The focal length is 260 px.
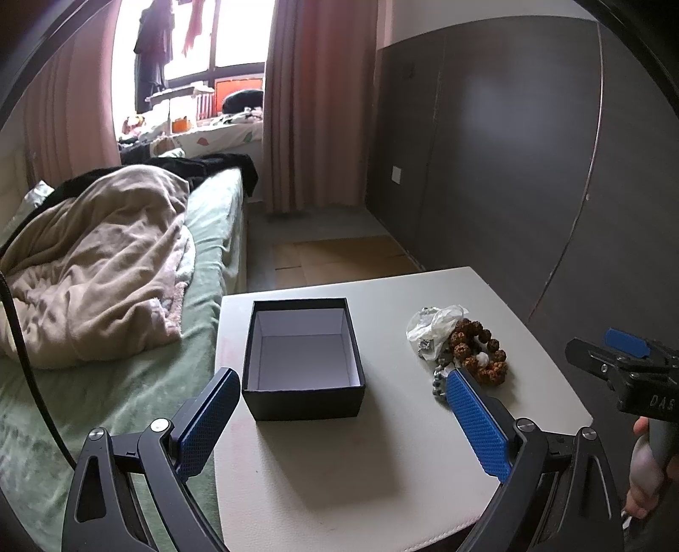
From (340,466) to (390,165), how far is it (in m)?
1.483

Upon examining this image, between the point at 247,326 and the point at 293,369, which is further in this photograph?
the point at 247,326

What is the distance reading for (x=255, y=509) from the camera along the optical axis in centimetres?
15.5

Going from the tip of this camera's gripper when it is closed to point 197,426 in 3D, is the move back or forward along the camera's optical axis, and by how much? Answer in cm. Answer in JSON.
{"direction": "back", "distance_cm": 6.3}

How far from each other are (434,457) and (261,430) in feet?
0.550

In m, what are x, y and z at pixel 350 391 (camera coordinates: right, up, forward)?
(0.007, -0.079, 0.205)

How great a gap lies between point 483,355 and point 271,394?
0.783ft

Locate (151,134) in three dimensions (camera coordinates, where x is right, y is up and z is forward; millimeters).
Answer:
(-1487, 1258, 1338)

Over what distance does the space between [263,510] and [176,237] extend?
1.687 ft

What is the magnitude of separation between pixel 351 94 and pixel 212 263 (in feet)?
4.536

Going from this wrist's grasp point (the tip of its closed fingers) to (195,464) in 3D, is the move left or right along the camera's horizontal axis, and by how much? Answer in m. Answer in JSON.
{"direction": "left", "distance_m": 0.046}

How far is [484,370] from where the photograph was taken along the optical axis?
0.253 meters

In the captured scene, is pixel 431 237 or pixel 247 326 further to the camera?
pixel 431 237

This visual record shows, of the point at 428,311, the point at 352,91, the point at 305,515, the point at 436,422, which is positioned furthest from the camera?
the point at 352,91

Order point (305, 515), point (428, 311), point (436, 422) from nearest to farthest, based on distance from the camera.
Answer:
point (305, 515) → point (436, 422) → point (428, 311)

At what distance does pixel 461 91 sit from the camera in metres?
0.687

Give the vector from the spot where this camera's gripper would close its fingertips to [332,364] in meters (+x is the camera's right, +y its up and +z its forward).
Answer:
(-0.010, -0.042, 0.154)

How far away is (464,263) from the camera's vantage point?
3.045ft

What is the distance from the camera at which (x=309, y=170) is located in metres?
1.485

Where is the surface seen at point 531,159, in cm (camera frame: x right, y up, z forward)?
(54.9, 39.1, 52.6)

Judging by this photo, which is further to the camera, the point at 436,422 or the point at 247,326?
the point at 247,326

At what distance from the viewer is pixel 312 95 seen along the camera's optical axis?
118.1 cm

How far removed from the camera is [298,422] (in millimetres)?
229

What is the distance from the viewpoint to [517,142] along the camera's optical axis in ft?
1.824

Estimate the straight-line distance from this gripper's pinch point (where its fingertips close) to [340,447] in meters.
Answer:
0.134

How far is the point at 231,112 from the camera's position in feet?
4.319

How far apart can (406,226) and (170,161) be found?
119.8 cm
